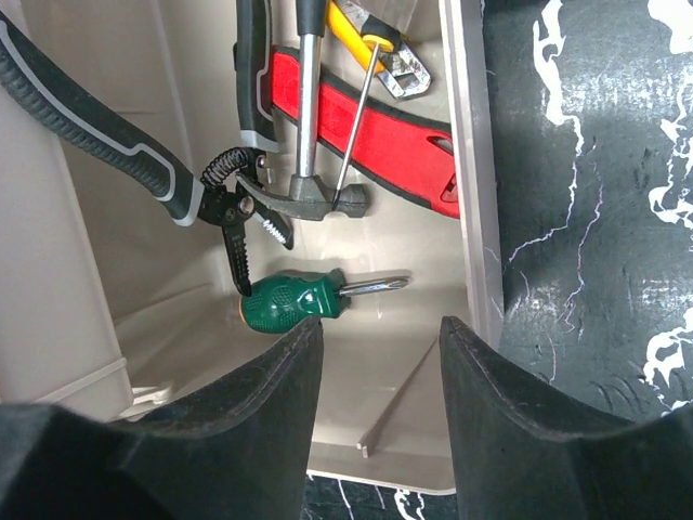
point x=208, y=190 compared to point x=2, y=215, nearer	Point x=2, y=215
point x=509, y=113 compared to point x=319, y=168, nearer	Point x=509, y=113
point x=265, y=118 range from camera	24.6 centimetres
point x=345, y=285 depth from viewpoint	26.7 centimetres
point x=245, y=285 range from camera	25.9 centimetres
